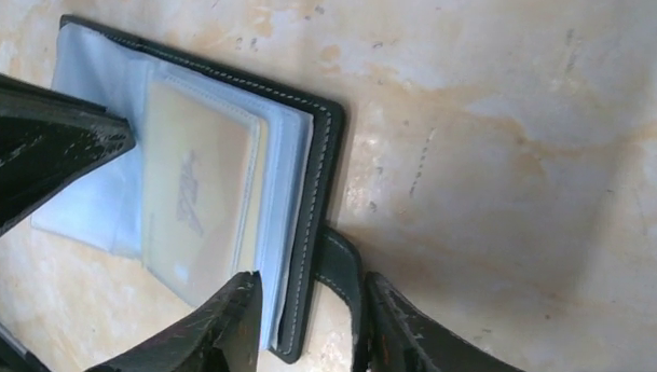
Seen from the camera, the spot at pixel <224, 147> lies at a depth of 0.164 meters.
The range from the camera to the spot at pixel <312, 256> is 0.158 meters.
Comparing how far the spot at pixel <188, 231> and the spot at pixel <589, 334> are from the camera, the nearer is the spot at pixel <589, 334>.
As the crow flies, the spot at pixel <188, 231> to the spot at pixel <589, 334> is 0.147 meters.
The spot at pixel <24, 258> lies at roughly 0.324 meters from the camera.
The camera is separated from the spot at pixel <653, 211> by 0.104 meters.
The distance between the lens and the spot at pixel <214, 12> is 0.166 meters.
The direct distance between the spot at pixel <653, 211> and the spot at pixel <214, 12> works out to 0.144 meters.
